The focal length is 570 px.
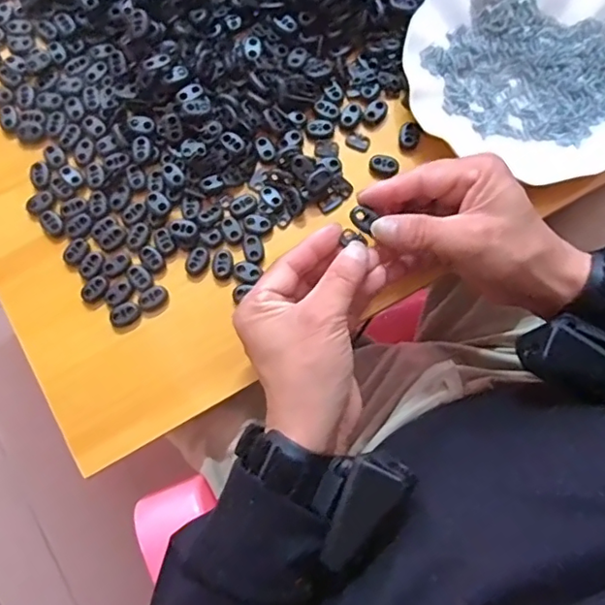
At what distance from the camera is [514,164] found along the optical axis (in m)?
0.415

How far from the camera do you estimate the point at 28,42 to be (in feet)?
1.458

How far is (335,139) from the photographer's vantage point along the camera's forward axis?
43.0 cm

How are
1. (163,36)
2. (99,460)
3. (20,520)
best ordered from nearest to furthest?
(99,460) → (163,36) → (20,520)

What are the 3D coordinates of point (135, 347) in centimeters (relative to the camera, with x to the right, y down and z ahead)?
(-12.0, 3.2, 40.0)

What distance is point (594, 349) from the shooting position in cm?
35.0

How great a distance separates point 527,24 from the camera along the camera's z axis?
0.438 m

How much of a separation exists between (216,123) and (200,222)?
0.076m

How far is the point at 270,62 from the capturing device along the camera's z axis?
0.430 meters

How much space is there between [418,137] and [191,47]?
185 millimetres

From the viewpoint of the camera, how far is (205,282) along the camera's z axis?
15.98 inches

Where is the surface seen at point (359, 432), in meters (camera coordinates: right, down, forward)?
(0.045, 0.104, 0.454)

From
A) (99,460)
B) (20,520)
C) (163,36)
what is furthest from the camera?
(20,520)

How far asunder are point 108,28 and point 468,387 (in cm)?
38.9

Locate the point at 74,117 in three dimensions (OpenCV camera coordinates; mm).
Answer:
(-176, -142, 430)

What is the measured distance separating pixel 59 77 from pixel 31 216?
115mm

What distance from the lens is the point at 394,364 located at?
1.610ft

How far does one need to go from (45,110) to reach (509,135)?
13.95 inches

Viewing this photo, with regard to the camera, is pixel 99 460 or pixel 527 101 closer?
pixel 99 460

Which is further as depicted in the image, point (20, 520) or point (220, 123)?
point (20, 520)

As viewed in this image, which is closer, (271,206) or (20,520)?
(271,206)

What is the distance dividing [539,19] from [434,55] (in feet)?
0.286

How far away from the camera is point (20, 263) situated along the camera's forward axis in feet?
1.334
